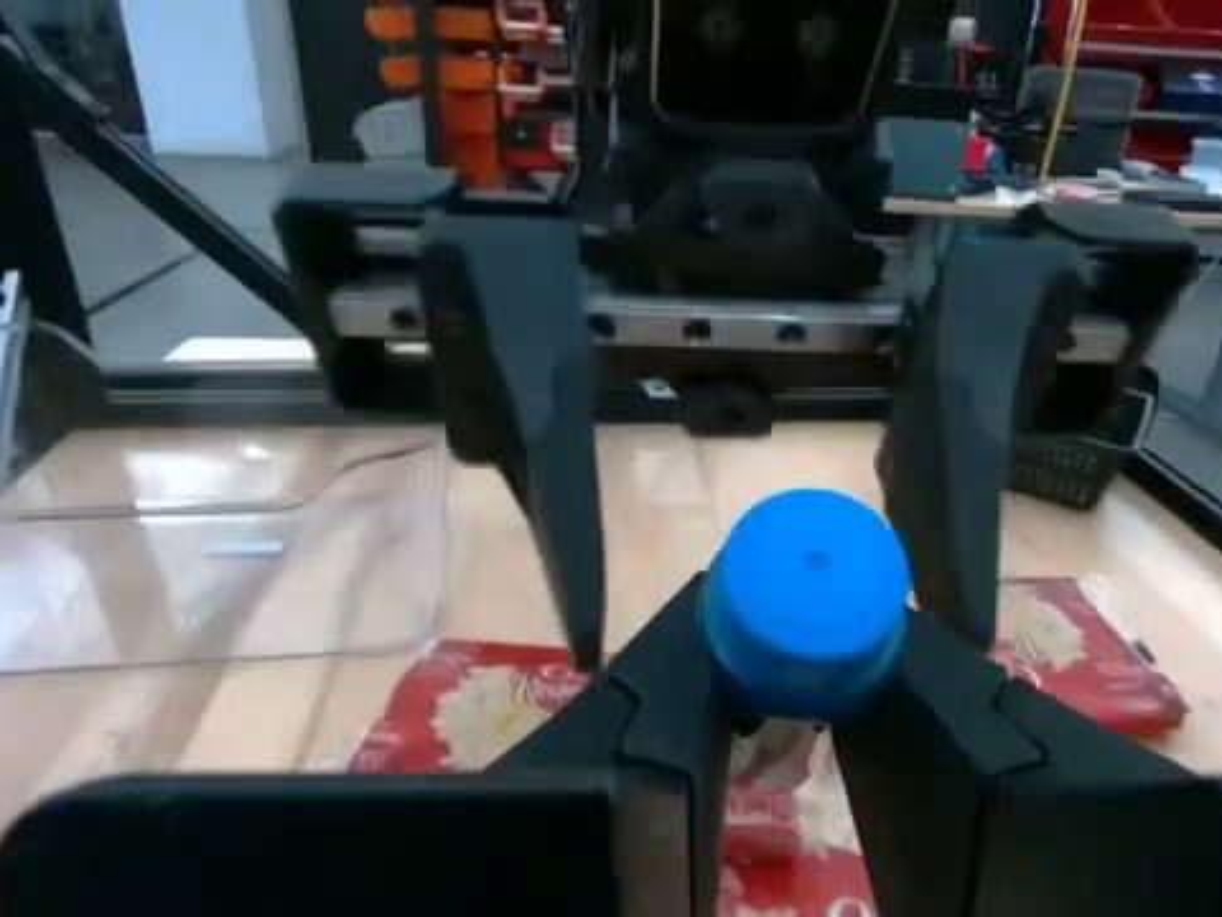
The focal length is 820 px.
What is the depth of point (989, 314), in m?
0.16
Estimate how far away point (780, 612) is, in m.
0.07
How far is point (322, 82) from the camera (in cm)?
336.9
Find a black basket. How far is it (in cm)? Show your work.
Position in the image: (1065, 467)
Edges: (1021, 493), (1151, 417)
Apparent size = sqrt((1151 - 1021)^2 + (493 - 417)^2) = 151 px
Physical size ≈ 10.0 cm
Distance from the camera = focal length * physical size / apparent size = 820 * 10.0 / 151 = 54.3 cm
